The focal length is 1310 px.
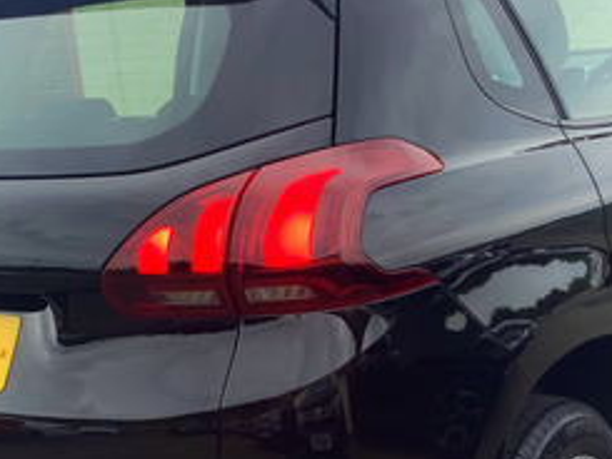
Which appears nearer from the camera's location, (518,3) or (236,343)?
(236,343)

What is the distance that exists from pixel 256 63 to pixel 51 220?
0.41 m

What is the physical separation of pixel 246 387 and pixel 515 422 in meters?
0.58

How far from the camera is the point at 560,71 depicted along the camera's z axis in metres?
2.70

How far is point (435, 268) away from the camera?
207cm

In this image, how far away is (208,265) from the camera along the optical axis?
76.7 inches

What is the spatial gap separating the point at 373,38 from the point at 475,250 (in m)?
0.39

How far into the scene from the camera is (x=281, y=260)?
76.6 inches

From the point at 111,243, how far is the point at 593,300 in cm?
95

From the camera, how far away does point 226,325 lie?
1950mm

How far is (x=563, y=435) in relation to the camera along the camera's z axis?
2.35 m

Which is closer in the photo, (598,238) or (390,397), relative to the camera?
(390,397)

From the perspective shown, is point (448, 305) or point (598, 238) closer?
point (448, 305)

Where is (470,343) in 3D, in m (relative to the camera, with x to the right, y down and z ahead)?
(0.27, 0.18, 2.10)

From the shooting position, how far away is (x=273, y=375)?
75.4 inches

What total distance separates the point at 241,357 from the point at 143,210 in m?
0.28

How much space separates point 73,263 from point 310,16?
0.56 metres

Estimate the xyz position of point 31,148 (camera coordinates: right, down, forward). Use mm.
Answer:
(-455, -134, 2194)

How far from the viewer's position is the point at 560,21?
2.82 m

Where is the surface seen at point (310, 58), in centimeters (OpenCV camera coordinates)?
(1, -27, 213)

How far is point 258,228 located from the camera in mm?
1959
